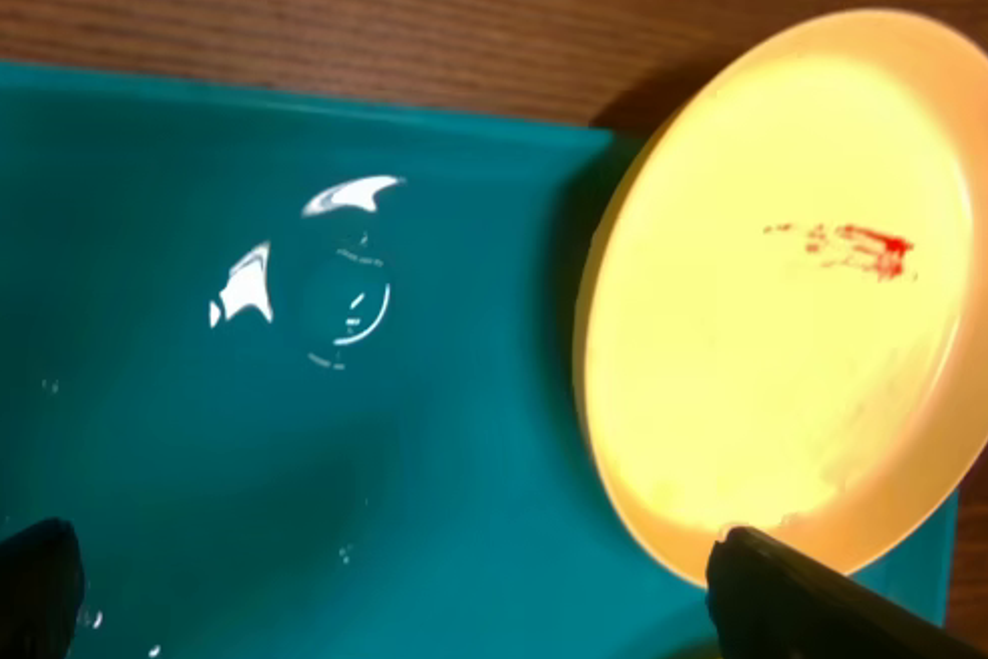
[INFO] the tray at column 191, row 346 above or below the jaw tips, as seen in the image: Above.
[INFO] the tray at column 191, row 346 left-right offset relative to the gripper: Left 5.4 cm.
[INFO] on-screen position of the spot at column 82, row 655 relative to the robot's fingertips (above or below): Below.
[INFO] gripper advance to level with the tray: 8.2 cm.
